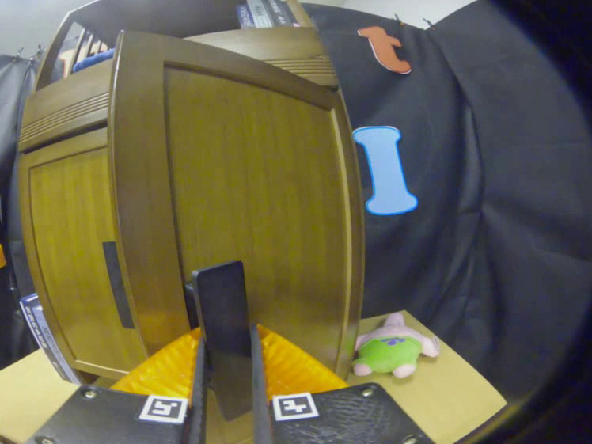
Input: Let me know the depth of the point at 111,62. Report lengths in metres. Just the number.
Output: 0.260
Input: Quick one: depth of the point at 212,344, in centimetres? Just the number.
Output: 11.7
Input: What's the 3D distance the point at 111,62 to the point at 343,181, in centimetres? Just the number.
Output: 43.7
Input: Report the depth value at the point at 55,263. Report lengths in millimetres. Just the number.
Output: 273
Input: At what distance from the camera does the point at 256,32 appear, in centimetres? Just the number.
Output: 30.1
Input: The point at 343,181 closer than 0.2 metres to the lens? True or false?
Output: False
